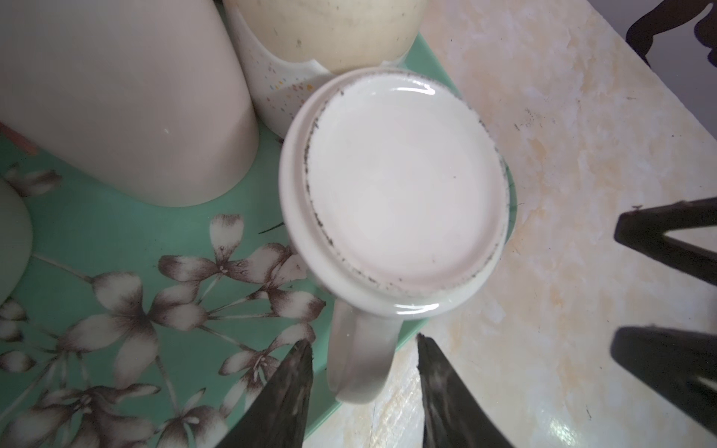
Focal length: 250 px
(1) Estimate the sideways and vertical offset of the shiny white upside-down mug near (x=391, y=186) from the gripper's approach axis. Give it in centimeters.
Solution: Shift 1.0 cm to the right and 5.9 cm up.
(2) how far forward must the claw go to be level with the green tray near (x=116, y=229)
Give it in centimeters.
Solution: Looks like 4.8 cm.
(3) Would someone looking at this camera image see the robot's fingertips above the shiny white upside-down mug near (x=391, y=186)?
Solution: No.
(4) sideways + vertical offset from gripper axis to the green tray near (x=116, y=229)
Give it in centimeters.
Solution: The in-plane displacement from the gripper axis to the green tray near (x=116, y=229) amounts to 12.4 cm to the left and 2.5 cm up.
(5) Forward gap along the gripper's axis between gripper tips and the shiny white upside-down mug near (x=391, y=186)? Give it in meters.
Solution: Looks like 0.016 m.
